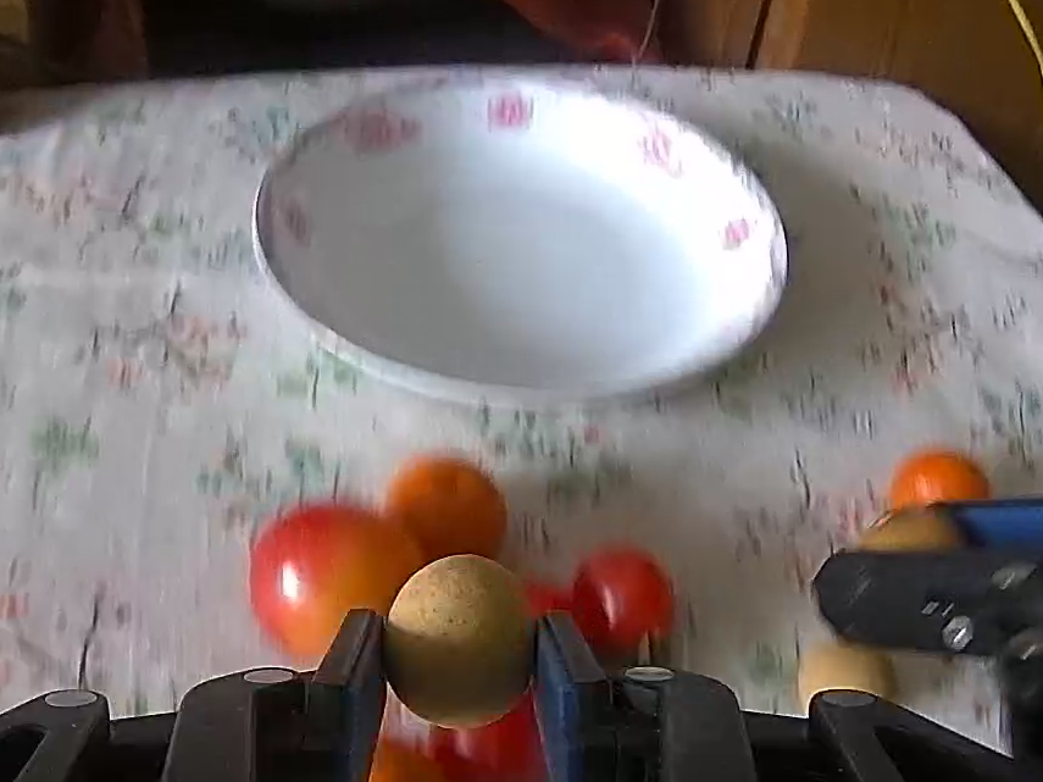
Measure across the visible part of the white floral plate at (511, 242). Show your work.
Actual size ≈ 18.3 cm
Edge pixels: (256, 242), (786, 242)
Size in the image = 786 - 256 = 530 px
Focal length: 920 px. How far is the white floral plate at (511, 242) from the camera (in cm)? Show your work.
Depth = focal length · actual size / size in the image = 920 · 18.3 / 530 = 31.8 cm
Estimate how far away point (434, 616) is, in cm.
14.0
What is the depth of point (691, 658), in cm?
24.1
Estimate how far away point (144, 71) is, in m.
0.45
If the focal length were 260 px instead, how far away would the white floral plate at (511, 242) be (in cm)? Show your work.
Depth = focal length · actual size / size in the image = 260 · 18.3 / 530 = 9.0 cm
